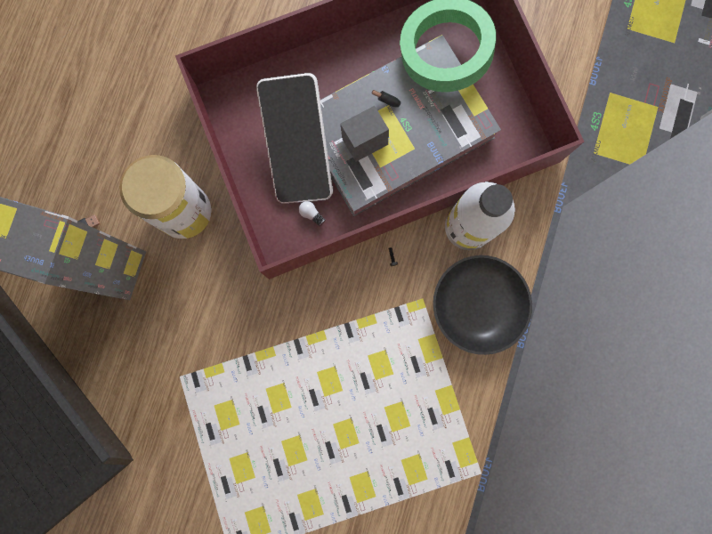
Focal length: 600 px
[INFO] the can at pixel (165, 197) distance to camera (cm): 59.4
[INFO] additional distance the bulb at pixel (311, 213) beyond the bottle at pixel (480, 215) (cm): 9.7
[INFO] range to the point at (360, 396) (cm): 69.2
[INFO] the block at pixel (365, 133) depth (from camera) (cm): 65.3
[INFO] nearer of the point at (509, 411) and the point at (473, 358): point at (473, 358)
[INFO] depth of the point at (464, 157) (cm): 72.6
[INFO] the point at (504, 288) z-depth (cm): 70.3
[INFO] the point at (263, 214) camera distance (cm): 71.5
